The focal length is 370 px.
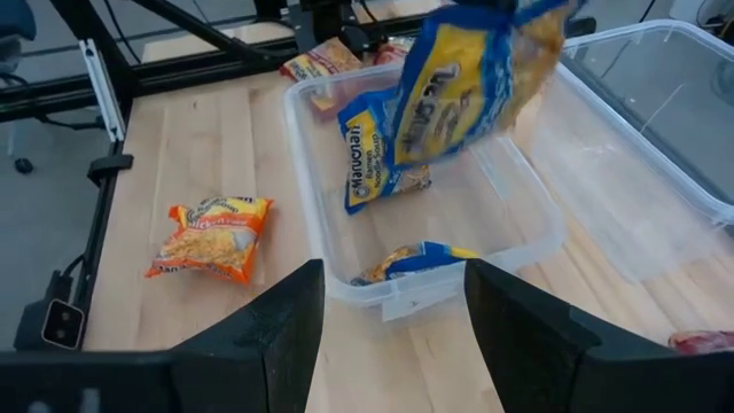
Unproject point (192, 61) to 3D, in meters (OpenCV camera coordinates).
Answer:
(-0.311, -0.268, 0.671)

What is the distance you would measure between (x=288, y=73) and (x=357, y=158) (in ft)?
0.911

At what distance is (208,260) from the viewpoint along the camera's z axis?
0.397 metres

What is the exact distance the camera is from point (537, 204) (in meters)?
0.320

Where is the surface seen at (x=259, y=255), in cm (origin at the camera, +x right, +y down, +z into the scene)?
(-12.4, 5.4, 44.2)

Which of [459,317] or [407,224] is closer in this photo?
[459,317]

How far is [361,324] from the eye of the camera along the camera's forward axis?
38.7 centimetres

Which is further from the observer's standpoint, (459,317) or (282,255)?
(282,255)

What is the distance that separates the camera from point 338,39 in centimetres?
64.8

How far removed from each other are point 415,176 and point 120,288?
372 millimetres

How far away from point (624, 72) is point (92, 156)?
2.181 m

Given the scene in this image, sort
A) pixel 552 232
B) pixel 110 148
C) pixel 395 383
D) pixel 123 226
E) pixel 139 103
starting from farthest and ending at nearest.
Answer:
pixel 139 103
pixel 110 148
pixel 123 226
pixel 395 383
pixel 552 232

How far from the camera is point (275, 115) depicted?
1.955 feet

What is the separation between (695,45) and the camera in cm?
42.1

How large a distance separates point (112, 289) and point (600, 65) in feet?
2.074

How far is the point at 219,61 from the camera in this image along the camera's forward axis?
0.671m

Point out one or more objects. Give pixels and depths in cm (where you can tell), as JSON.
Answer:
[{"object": "crinkly blue-yellow plastic noodle packet", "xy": [482, 85], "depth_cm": 21.2}, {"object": "clear tub", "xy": [528, 218]}]

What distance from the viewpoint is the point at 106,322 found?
0.400 m
